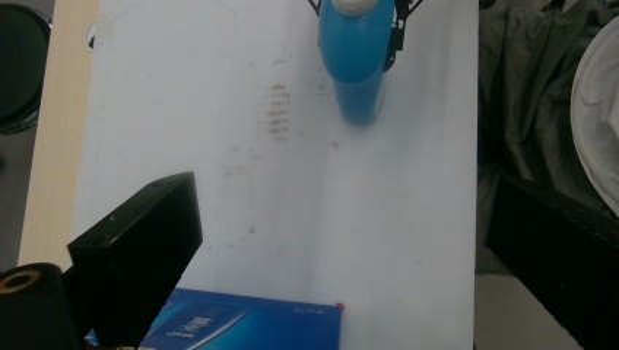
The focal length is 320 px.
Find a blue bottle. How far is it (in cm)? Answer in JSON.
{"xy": [354, 31], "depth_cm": 21.8}
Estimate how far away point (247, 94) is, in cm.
40.4
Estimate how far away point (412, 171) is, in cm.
37.0
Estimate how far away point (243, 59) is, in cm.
40.9
